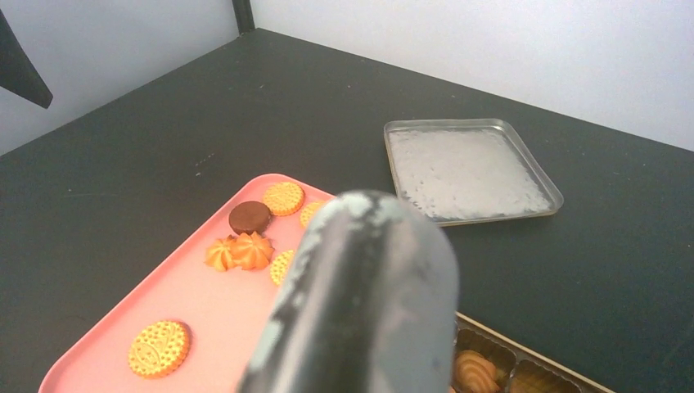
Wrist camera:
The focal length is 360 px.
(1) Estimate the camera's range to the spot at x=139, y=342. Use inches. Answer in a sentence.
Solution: Measured from the camera, the spot at x=139, y=342 is 11.9 inches away.
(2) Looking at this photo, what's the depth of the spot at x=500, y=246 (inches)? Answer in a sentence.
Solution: Along the camera's viewing axis, the spot at x=500, y=246 is 14.7 inches out.
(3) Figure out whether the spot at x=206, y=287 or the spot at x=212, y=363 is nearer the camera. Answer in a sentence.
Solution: Measured from the camera, the closer of the spot at x=212, y=363 and the spot at x=206, y=287 is the spot at x=212, y=363.
